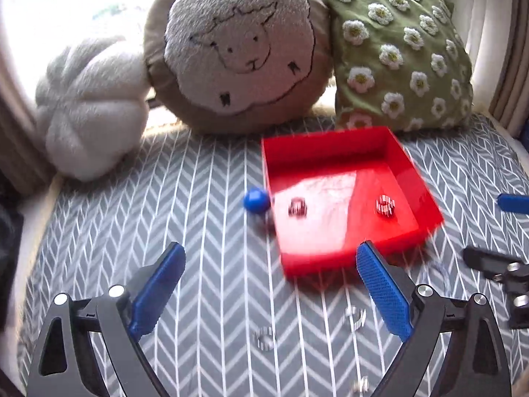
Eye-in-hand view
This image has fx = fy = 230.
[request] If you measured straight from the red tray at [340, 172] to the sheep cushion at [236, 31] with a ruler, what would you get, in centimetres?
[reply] about 26.6cm
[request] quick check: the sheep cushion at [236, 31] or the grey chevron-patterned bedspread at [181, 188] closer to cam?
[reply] the sheep cushion
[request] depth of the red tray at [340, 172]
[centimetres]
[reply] about 33.4cm
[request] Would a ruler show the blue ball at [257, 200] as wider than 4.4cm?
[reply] no
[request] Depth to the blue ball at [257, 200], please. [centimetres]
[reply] about 26.1cm
